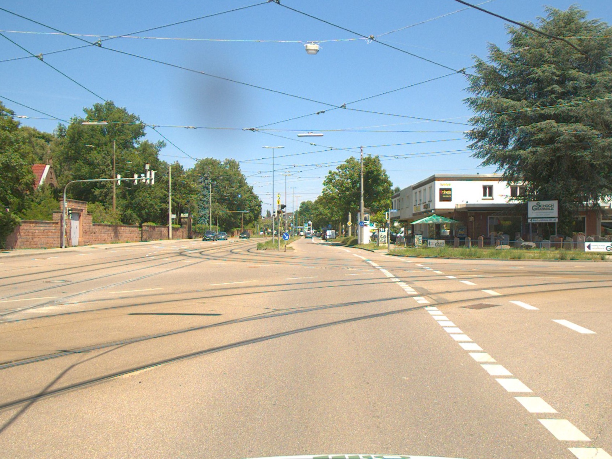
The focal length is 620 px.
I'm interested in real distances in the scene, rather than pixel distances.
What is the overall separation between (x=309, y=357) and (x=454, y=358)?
1822 millimetres

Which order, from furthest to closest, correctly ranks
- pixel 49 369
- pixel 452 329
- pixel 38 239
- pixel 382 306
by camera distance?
pixel 38 239, pixel 382 306, pixel 452 329, pixel 49 369

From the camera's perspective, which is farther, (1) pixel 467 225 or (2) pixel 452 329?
(1) pixel 467 225

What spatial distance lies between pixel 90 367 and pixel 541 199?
46633 mm

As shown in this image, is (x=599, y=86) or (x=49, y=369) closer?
(x=49, y=369)

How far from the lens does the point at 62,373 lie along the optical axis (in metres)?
6.75

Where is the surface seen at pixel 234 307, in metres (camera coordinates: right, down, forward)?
(-1.45, 1.52, 12.67)

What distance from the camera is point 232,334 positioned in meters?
9.31

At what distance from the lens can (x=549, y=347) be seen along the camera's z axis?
8270mm

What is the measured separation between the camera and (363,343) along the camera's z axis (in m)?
8.67

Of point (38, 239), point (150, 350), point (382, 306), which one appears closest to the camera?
point (150, 350)

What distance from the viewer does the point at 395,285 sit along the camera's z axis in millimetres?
17831

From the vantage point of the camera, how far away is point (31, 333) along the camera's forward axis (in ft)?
31.1

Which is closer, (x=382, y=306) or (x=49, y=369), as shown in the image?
(x=49, y=369)

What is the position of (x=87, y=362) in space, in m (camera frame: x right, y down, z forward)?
(-2.56, 1.48, 7.35)

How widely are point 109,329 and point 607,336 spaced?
7.69 meters

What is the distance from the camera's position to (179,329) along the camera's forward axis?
9788mm

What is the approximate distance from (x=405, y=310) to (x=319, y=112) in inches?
387

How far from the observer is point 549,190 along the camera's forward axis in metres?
48.3

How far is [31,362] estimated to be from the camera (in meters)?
7.49

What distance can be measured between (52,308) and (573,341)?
9781mm

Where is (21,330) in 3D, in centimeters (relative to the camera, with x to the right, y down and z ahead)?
(-441, 150, 978)

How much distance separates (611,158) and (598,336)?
43295 millimetres
